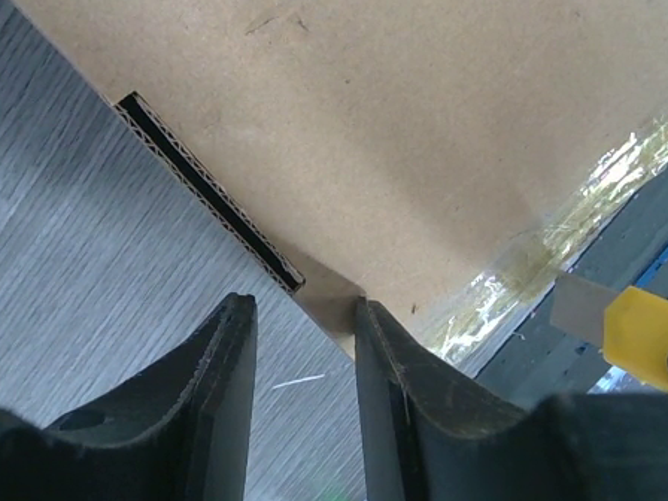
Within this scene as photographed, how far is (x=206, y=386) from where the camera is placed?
88 mm

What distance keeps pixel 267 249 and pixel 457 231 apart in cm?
5.4

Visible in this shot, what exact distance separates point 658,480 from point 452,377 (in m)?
0.061

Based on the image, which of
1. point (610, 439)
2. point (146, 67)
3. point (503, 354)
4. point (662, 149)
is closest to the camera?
point (610, 439)

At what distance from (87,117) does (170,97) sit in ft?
0.219

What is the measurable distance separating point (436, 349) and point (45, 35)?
0.421ft

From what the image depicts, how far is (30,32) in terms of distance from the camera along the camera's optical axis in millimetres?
138

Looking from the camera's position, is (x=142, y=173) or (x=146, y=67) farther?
(x=142, y=173)

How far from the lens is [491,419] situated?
0.073 meters

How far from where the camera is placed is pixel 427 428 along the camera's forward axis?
0.067 meters

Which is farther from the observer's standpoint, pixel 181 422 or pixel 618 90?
pixel 618 90

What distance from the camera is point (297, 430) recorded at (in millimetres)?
263

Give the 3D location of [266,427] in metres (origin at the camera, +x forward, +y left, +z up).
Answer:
(0.253, 0.029, -0.076)

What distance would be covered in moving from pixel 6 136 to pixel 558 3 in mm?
139

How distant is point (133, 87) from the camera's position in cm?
9.6

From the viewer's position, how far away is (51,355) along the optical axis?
0.186m

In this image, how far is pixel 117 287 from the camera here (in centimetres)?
18.4

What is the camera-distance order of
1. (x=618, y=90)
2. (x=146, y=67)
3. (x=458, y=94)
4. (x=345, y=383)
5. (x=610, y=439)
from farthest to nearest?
1. (x=345, y=383)
2. (x=618, y=90)
3. (x=458, y=94)
4. (x=146, y=67)
5. (x=610, y=439)

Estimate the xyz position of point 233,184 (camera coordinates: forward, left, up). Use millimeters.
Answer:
(115, 20, 13)

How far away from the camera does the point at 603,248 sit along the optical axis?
0.989 ft

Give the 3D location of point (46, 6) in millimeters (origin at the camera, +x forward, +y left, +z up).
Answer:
(85, 43, 37)

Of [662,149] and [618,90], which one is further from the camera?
[662,149]

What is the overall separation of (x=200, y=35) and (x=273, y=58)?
0.014 metres
